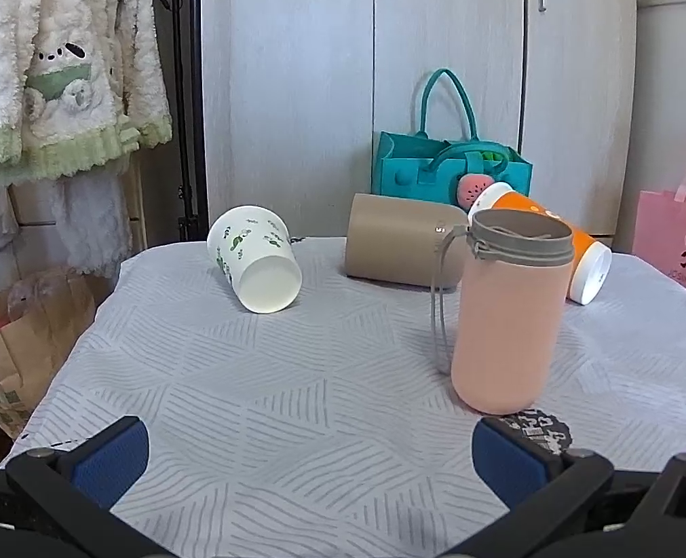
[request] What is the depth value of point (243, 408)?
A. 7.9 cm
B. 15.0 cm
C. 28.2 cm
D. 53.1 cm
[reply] C
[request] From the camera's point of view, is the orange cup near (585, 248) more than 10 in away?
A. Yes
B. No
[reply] A
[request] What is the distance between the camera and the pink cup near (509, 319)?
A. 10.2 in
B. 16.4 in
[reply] A
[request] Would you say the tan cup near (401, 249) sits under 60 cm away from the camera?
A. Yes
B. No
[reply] A
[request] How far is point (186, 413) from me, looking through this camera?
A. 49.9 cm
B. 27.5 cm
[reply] B
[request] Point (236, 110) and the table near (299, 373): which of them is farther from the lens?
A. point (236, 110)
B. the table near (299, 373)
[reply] A
